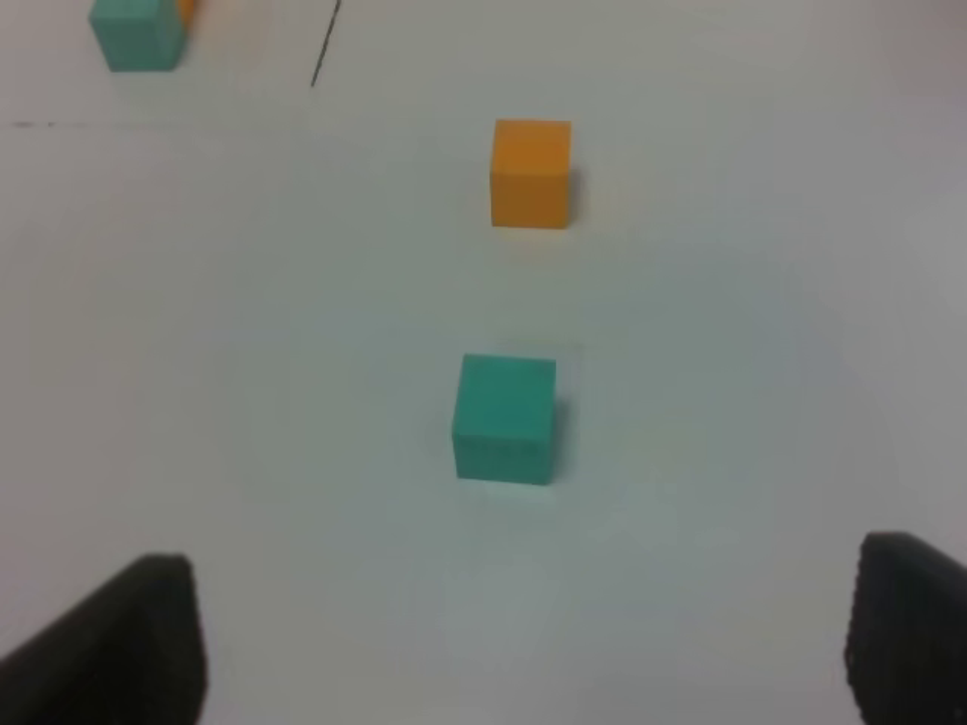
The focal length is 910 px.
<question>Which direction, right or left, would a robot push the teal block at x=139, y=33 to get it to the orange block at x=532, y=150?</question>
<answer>Right</answer>
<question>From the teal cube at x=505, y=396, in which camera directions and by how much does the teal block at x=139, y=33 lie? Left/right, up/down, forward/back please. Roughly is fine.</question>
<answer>Left 215 mm, up 213 mm, forward 177 mm</answer>
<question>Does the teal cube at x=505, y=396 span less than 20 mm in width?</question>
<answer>No</answer>
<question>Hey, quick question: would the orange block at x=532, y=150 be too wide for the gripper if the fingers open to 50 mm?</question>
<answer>No</answer>
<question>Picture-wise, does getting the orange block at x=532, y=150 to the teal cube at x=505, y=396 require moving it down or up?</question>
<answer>Down</answer>
